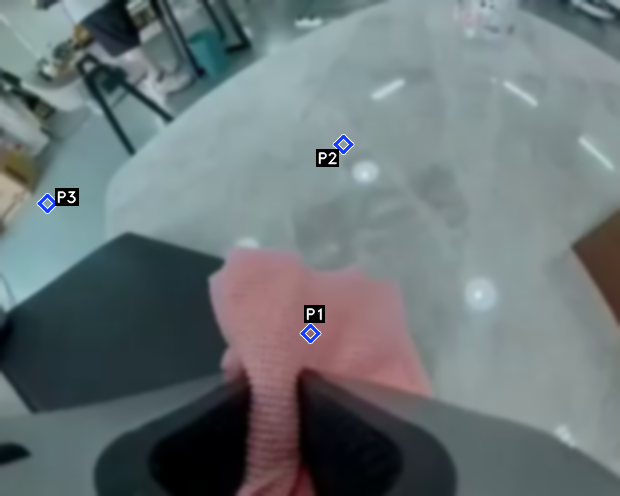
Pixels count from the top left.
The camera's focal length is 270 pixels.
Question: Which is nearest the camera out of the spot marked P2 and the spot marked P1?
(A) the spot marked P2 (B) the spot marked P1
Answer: (B)

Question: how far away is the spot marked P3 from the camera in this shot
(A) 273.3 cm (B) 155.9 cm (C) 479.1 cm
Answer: (B)

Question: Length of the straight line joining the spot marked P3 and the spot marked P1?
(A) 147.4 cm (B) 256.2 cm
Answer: (B)

